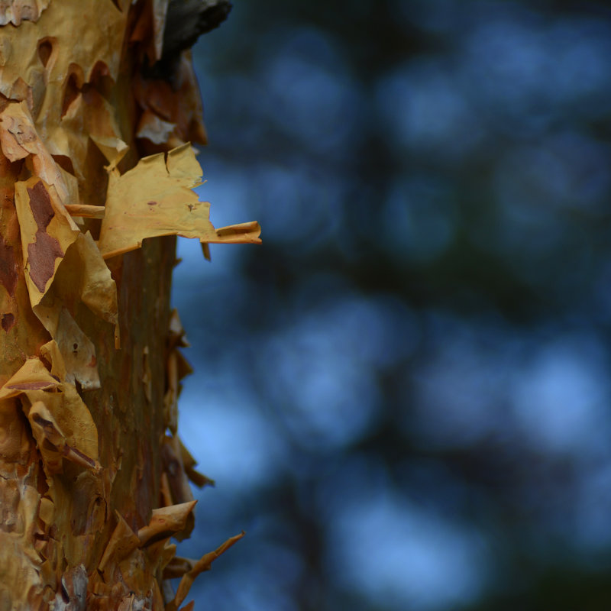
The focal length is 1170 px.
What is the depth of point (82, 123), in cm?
40.4
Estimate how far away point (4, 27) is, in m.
0.383
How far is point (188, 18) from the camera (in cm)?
44.3
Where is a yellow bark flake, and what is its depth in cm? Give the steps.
Position in the image: (163, 206)
Edge pixels: (106, 202), (257, 223)
Apparent span = sqrt((257 - 106)**2 + (223 - 202)**2) = 152 px
Actual span ~ 5.0 cm
Distance from the camera = focal length * actual span / apparent span = 1170 * 5.0 / 152 = 38.5 cm
